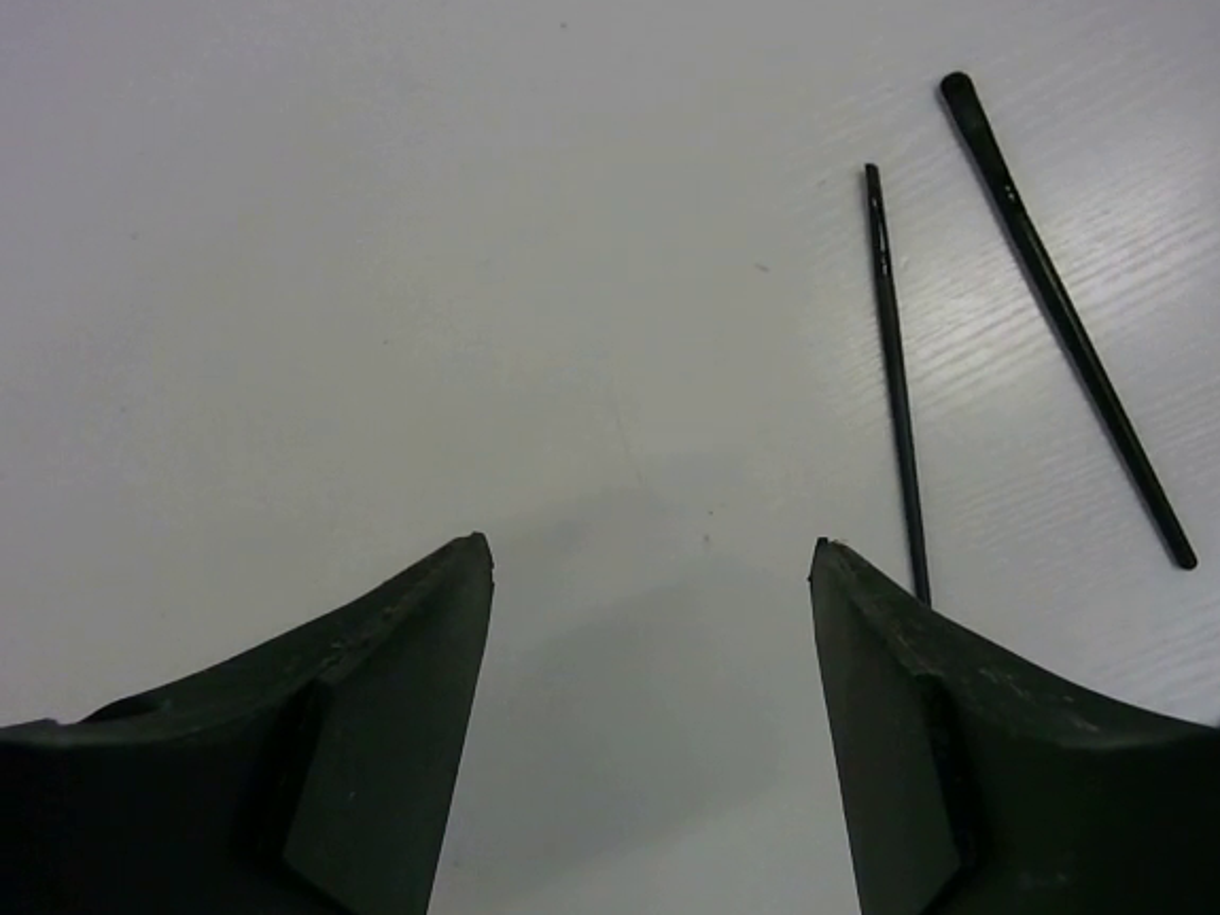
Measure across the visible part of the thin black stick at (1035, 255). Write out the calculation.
Physical span ≈ 17.7 cm
Opposite edges: (950, 74), (1183, 568)
Apparent span = √((1183 − 950)² + (568 − 74)²) = 546 px
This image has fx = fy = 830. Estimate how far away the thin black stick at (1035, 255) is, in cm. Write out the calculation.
Depth = focal length × physical span / apparent span = 830 × 17.7 / 546 = 26.9 cm
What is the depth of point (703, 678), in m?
0.28
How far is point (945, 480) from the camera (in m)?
0.28
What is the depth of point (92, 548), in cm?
30.9
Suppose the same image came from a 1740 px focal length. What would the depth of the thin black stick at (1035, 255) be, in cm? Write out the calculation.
Depth = focal length × physical span / apparent span = 1740 × 17.7 / 546 = 56.4 cm
